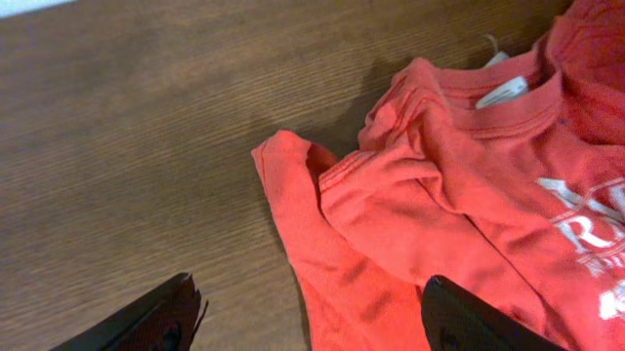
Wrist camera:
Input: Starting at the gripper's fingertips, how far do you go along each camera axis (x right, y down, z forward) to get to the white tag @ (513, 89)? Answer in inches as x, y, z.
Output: 5.6, -3.7, 4.8
